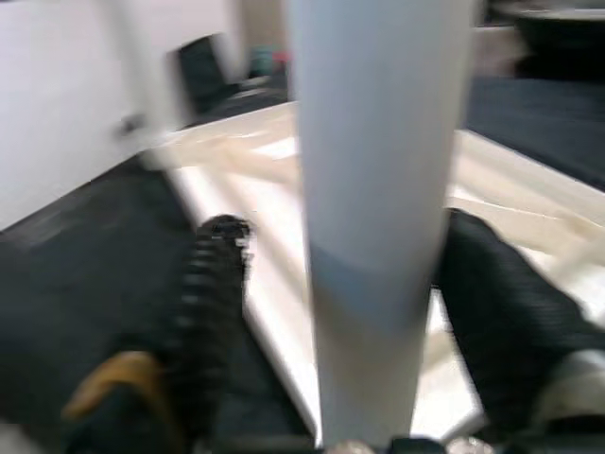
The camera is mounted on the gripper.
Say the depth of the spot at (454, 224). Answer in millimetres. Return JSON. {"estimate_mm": 87}
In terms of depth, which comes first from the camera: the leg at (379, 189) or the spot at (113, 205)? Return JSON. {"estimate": "leg at (379, 189)"}
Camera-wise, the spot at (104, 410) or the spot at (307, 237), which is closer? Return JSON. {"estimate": "spot at (104, 410)"}
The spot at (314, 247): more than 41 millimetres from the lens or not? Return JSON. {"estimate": true}
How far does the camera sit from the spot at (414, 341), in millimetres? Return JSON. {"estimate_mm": 94}
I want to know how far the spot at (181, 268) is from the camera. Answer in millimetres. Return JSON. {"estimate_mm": 81}
